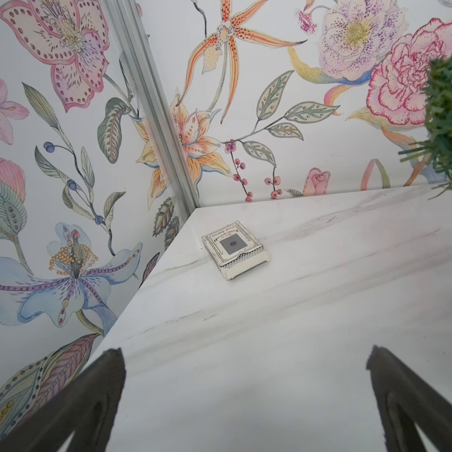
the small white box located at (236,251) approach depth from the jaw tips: 22.6 centimeters.
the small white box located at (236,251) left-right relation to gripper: Left.
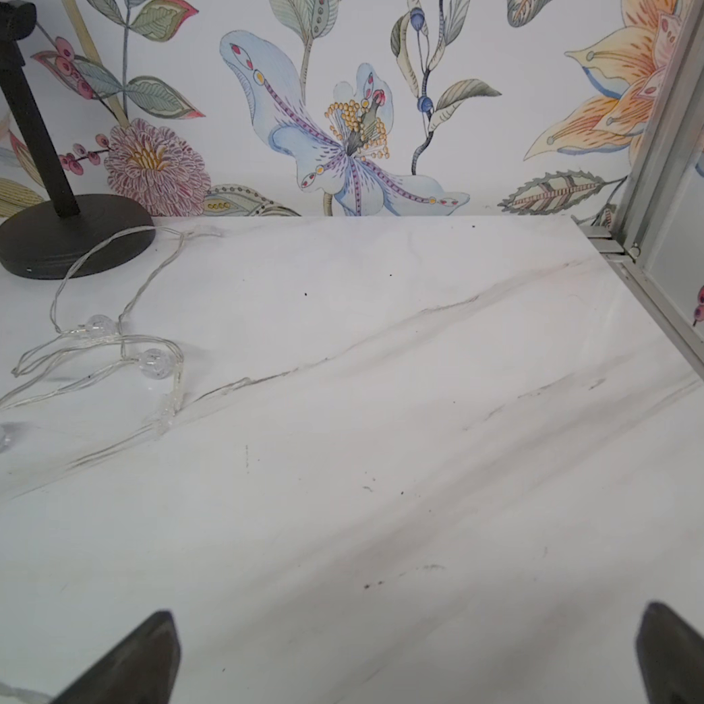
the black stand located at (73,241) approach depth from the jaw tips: 28.4 centimeters.
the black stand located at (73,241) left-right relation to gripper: Left.
